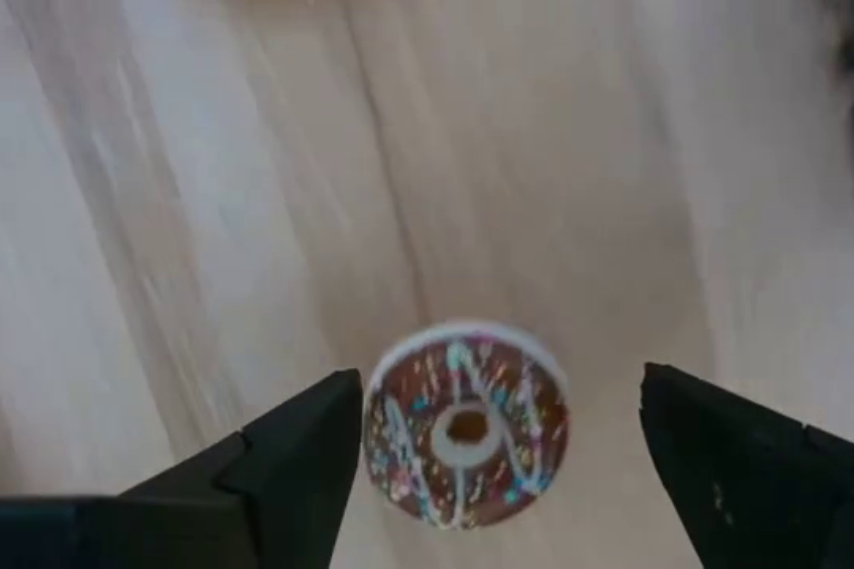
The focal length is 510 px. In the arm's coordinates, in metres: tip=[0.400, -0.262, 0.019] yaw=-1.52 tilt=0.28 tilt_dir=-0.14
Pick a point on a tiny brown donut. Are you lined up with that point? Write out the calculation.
Tiny brown donut: at (465, 437)
Where the gripper would land: (496, 376)
Gap right in the image ≈ -0.007 m
Gap up in the image ≈ -0.015 m
Image right, in the arm's axes = (cos(yaw), sin(yaw)) = (cos(-1.52), sin(-1.52)) = (0.051, -0.999)
Image up, in the arm's axes = (-sin(yaw), cos(yaw)) = (0.999, 0.051)
Move = gap right × image right + gap up × image up = -0.007 × (0.051, -0.999) + (-0.015) × (0.999, 0.051) = (-0.015, 0.006) m
Goal = tip + move = (0.400, -0.262) + (-0.015, 0.006) = (0.385, -0.256) m
Distance to move = √((-0.015)² + 0.006²) = 0.016 m
Lined up (within 0.02 m)? 0.016 < 0.02, so yes
